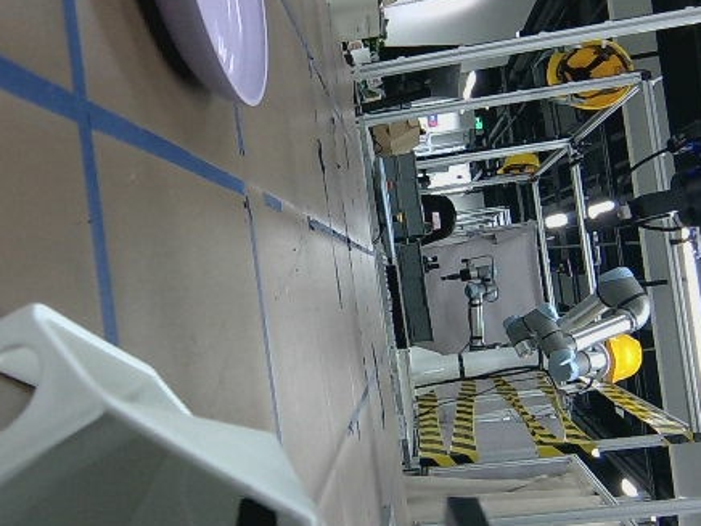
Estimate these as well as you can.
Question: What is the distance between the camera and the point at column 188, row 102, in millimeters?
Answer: The camera is 373 mm from the point at column 188, row 102.

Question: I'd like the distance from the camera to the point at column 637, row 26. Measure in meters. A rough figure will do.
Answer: Approximately 1.85 m.

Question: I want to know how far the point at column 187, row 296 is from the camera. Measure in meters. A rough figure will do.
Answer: Approximately 0.33 m.

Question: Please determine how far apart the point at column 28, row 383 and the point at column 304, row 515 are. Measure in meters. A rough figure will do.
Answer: They're about 0.08 m apart.

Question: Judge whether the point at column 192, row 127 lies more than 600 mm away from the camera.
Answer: No.

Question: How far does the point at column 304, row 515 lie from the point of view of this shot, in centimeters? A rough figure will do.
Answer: The camera is 15 cm from the point at column 304, row 515.

